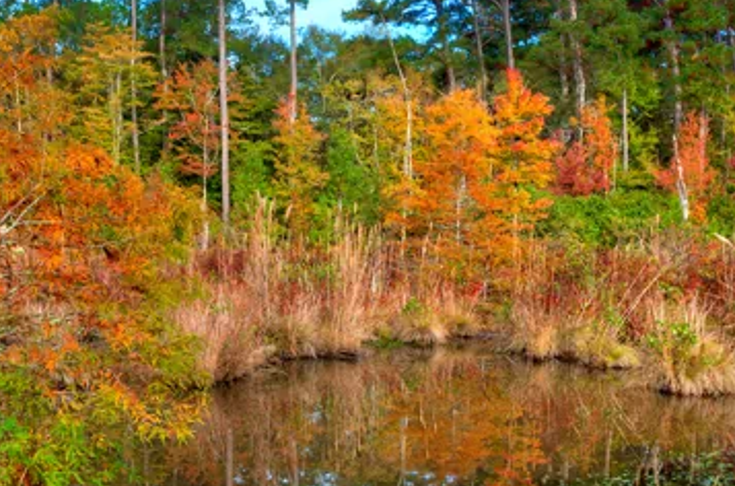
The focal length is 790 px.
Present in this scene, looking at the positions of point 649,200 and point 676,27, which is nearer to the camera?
point 649,200

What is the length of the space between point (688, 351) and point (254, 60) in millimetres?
22186

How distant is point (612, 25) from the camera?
82.9 ft

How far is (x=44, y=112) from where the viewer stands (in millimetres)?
4189

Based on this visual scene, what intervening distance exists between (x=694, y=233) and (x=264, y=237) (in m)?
6.20

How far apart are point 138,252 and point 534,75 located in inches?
1005

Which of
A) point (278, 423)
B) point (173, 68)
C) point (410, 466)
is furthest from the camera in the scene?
point (173, 68)

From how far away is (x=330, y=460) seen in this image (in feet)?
20.2

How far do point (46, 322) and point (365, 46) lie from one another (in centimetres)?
2513

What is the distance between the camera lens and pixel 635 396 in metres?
8.47

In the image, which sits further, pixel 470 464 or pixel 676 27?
pixel 676 27

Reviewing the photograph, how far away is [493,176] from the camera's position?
15.9 metres

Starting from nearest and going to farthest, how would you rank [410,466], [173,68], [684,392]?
[410,466] < [684,392] < [173,68]

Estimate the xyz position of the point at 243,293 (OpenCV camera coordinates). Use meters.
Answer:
(-1.56, 0.63, 9.91)

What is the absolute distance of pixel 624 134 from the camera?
25102 millimetres

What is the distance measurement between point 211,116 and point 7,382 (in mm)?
20409

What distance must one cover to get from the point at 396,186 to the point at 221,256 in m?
6.53

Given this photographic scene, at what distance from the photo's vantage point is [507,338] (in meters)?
10.9

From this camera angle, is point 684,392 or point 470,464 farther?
point 684,392

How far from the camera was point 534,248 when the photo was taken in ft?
40.6

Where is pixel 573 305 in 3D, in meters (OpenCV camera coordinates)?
(2.58, 0.79, 10.53)

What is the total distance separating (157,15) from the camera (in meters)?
28.1

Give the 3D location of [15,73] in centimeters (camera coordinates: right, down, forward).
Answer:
(-182, -88, 391)
